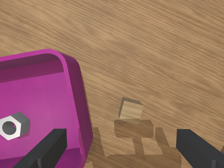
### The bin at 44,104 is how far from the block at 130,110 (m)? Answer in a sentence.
As the crow flies, the block at 130,110 to the bin at 44,104 is 0.155 meters.

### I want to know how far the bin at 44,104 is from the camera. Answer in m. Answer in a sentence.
From the viewpoint of this photo, the bin at 44,104 is 0.216 meters away.

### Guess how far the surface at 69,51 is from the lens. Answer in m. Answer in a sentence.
The photo places the surface at 69,51 at a depth of 0.210 meters.

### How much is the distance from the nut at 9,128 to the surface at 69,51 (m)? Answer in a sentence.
In the real scene, the nut at 9,128 and the surface at 69,51 are separated by 0.175 meters, point to point.

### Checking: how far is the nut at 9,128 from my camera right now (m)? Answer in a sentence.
In camera coordinates, the nut at 9,128 has a depth of 0.212 meters.

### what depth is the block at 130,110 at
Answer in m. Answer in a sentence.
The distance between the lens and the block at 130,110 is 0.185 meters.

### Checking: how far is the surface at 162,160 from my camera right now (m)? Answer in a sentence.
From where the picture was taken, the surface at 162,160 is about 0.224 meters away.

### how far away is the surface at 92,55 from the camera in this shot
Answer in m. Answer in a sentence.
The camera sees the surface at 92,55 at a depth of 0.210 meters.

